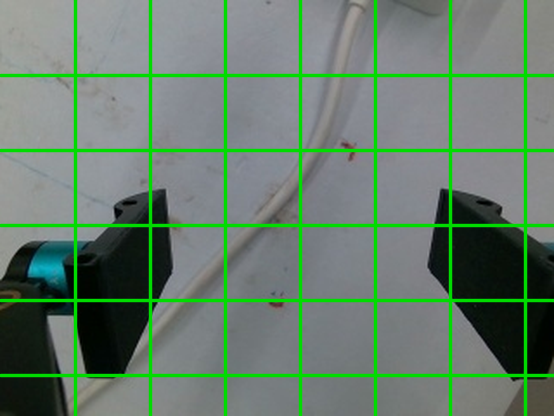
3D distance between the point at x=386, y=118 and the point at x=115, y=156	0.158 meters
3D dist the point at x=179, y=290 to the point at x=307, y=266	0.078 meters
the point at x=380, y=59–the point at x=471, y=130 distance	0.063 meters
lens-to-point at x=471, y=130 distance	0.204 meters
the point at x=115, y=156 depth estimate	0.221 meters
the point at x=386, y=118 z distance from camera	0.207 meters
